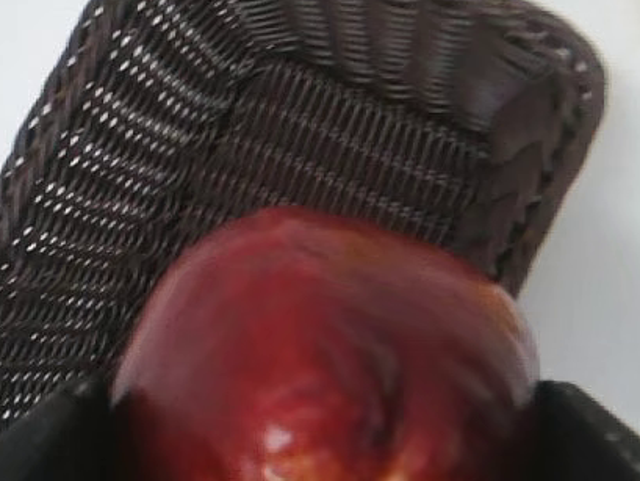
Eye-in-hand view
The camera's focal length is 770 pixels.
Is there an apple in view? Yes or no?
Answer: yes
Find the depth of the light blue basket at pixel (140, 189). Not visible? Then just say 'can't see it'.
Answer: can't see it
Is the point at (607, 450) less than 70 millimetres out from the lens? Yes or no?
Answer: no
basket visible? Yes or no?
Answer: yes
